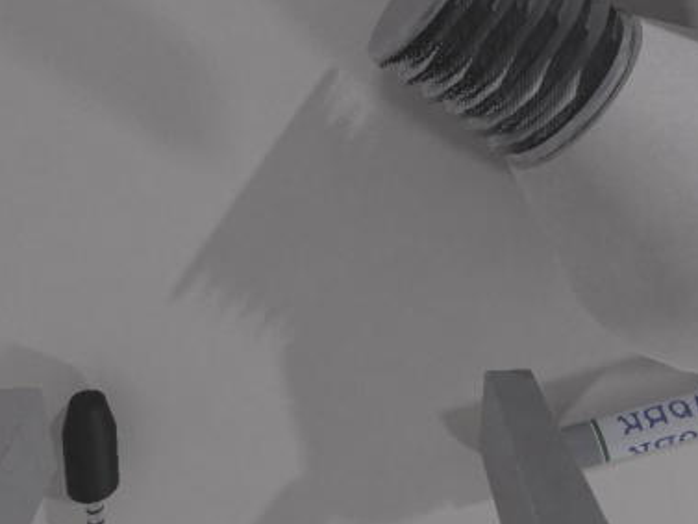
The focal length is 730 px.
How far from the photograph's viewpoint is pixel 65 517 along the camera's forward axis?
0.547 ft

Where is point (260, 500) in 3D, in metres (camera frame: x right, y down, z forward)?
(-0.019, 0.052, 0.166)

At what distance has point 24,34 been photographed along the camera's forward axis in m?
0.118

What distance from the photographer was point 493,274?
14.1 cm

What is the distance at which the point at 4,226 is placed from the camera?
5.27 inches

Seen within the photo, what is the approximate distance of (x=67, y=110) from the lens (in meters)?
0.124

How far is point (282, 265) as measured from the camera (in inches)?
5.48

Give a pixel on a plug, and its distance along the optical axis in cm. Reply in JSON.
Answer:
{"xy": [91, 456], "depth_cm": 14.6}

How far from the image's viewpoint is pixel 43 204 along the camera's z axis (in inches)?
5.20

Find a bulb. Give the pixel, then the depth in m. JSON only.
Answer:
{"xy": [665, 156], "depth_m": 0.087}

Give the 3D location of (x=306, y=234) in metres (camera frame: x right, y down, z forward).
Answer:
(-0.008, -0.005, 0.136)

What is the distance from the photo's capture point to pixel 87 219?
13.4 cm
